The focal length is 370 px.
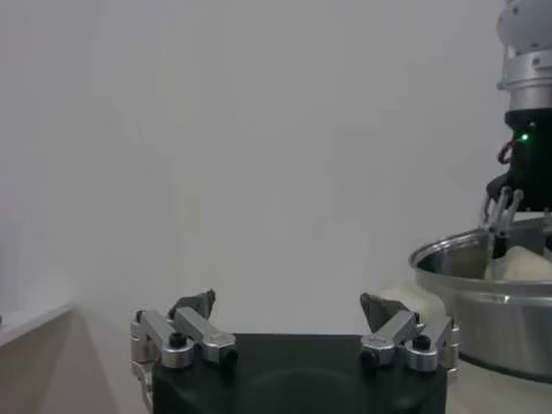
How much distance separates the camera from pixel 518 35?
384mm

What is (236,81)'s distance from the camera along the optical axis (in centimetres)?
72.0

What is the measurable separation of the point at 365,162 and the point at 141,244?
47.2cm

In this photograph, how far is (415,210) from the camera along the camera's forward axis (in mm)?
698

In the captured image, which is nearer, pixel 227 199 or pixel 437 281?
pixel 437 281

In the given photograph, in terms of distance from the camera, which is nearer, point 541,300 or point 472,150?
point 541,300

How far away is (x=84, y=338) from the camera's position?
765mm

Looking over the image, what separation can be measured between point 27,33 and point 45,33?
40 millimetres

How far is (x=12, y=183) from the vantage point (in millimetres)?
770

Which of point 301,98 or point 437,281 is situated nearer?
point 437,281

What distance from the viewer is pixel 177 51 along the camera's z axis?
0.731m

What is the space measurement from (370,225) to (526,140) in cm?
33.4

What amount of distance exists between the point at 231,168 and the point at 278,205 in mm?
117

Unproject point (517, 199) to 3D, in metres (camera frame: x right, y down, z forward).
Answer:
(0.267, -0.008, 0.409)

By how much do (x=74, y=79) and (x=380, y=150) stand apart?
62.9 cm

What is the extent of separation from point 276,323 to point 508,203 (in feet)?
1.524

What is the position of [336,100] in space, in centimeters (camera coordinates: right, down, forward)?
(11.5, -20.0, 70.4)

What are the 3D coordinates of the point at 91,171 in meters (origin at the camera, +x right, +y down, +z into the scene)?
(-0.376, -0.072, 0.752)

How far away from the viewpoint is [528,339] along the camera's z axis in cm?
26.0

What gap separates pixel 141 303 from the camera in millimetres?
749

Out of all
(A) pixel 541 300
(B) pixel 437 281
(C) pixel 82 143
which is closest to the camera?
(A) pixel 541 300

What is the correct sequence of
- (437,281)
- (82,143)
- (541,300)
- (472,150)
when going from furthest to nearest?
(82,143)
(472,150)
(437,281)
(541,300)

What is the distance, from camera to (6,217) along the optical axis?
2.537 feet
